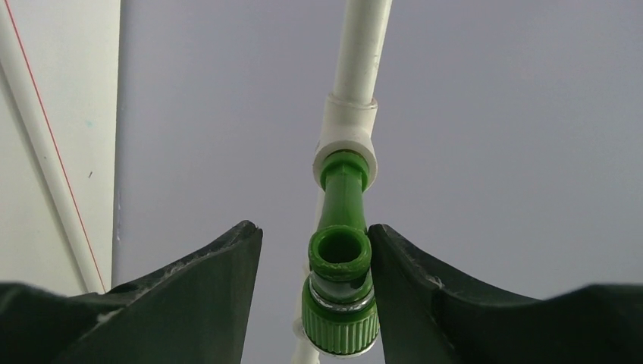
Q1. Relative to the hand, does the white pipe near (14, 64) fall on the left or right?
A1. left

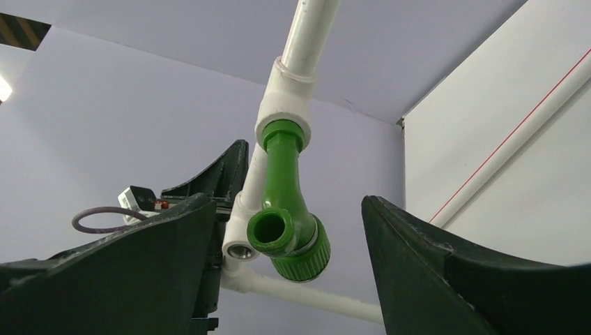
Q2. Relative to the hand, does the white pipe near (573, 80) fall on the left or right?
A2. right

